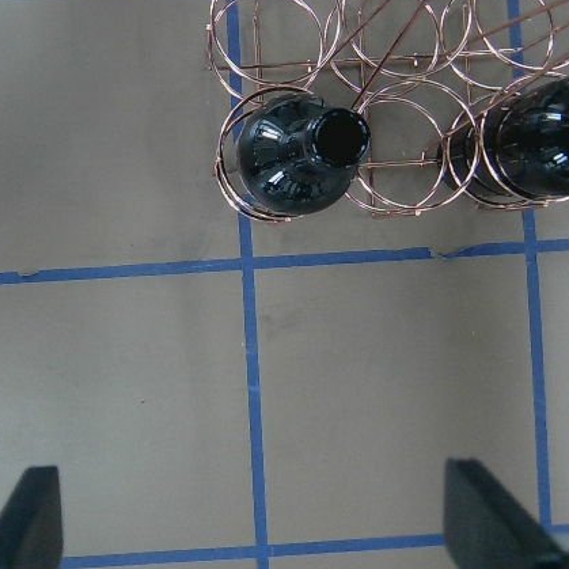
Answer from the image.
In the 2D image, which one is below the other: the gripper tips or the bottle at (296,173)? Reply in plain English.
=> The gripper tips appear below the bottle at (296,173) in the 2D image.
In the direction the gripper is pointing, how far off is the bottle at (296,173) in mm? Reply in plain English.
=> Around 190 millimeters forward.
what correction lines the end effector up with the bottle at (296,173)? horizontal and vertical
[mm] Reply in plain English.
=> Approximately 39 millimeters right and 76 millimeters up.
